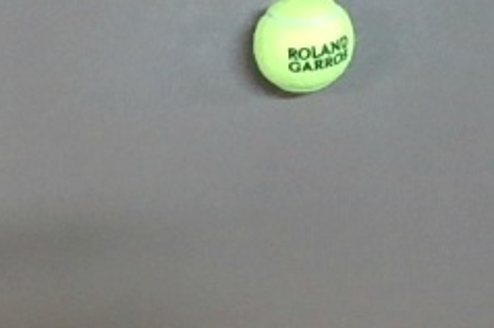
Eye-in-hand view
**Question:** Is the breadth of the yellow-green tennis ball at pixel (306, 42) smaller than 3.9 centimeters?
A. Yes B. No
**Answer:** B. No

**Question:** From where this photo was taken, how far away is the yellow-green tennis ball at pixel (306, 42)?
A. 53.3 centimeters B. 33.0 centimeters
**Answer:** A. 53.3 centimeters

